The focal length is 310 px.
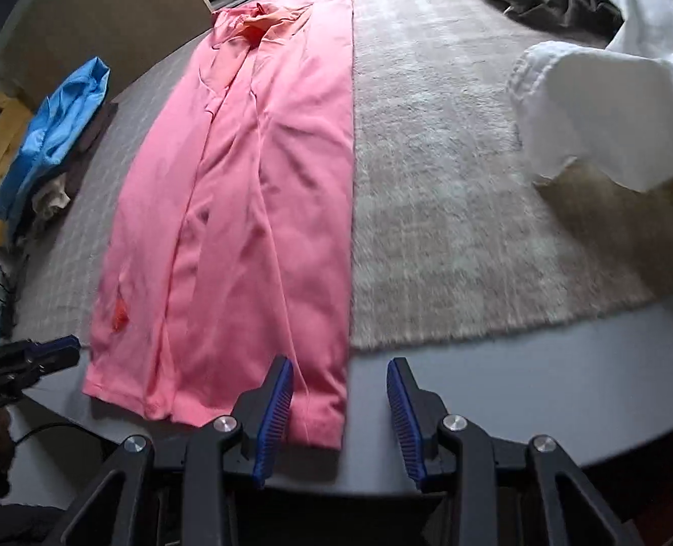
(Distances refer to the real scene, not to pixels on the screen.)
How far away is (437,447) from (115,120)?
60.5 centimetres

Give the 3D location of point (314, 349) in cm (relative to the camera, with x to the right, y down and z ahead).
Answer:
(-0.9, 3.3, 13.2)

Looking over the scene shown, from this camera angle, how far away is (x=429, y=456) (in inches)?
2.52

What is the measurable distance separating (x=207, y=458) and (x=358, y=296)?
3.93 inches

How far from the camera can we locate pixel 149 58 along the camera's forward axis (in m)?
0.428

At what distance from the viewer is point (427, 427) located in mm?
70

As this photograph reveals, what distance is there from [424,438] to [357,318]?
0.077m

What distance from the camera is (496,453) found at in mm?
60

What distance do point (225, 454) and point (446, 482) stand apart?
5.4 centimetres

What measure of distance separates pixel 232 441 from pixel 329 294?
0.084 meters

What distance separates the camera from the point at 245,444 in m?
0.067

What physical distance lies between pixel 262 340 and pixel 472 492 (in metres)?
0.108

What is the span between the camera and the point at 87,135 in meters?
0.347

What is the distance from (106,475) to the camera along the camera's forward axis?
4.6cm

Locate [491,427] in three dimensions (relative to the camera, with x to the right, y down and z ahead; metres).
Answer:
(0.064, 0.063, 0.105)

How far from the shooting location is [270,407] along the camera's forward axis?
0.082m

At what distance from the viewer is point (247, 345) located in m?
0.135

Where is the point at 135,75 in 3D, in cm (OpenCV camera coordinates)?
(-41.7, -41.6, 45.0)
